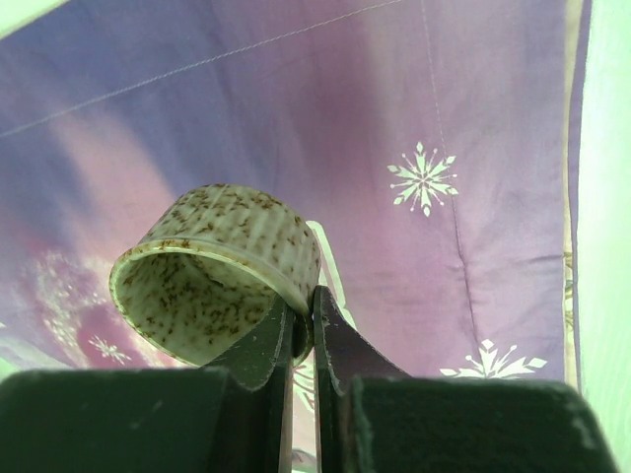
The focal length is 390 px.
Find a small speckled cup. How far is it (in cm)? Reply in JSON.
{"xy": [229, 248], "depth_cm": 11.4}
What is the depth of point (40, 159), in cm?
24.5
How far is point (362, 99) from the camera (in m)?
0.17
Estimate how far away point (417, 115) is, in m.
0.17
